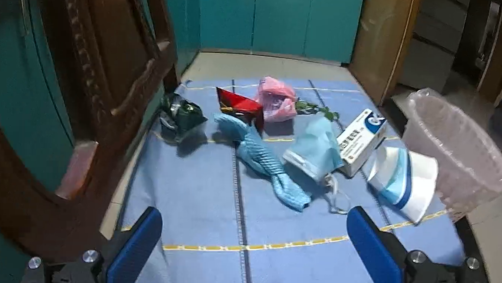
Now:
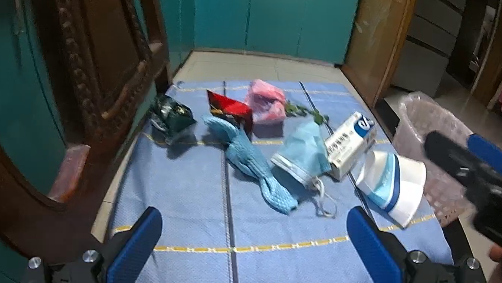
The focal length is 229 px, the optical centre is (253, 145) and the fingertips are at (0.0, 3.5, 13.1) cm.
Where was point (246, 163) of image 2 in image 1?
[258, 160]
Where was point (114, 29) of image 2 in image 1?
[123, 28]
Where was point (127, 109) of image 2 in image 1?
[136, 107]
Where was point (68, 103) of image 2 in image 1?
[76, 101]
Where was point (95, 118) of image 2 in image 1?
[105, 115]
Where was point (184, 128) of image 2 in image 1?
[193, 126]
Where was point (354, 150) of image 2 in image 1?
[365, 147]
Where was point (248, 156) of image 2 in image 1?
[260, 153]
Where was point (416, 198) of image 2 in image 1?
[428, 193]
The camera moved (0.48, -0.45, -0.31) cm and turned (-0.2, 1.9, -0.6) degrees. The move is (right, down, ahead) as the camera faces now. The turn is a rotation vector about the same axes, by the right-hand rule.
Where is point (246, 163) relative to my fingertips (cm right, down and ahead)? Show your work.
Match in image 1: (258, 160)
Lens distortion: small
Without the rotation = (258, 160) rotated by (0.2, -1.9, 0.6) degrees = (250, 159)
Disparity in x = 250 - 246 = 4 px, too small to triangulate
Depth ~ 26.3 cm
Right of the camera = (x - centre x) * depth / focal length = (246 - 253) * 26.3 / 229 = -0.8 cm
Down from the camera = (y - centre y) * depth / focal length = (163 - 145) * 26.3 / 229 = 2.1 cm
From the fingertips = (right, down, depth) - fingertips = (-0.8, 2.1, 26.3) - (0.0, 3.5, 13.1) = (-0.8, -1.4, 13.2) cm
Would the fingertips close on that exact spot? no
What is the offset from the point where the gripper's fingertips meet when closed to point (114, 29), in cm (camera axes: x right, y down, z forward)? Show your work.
Match in image 1: (123, 28)
Lens distortion: too large to triangulate
Depth ~ 20.1 cm
Right of the camera ~ -15.8 cm
Down from the camera ~ -13.2 cm
From the fingertips = (right, down, depth) - fingertips = (-15.8, -13.2, 20.1) - (0.0, 3.5, 13.1) = (-15.8, -16.7, 7.0) cm
Would the fingertips close on that exact spot? no
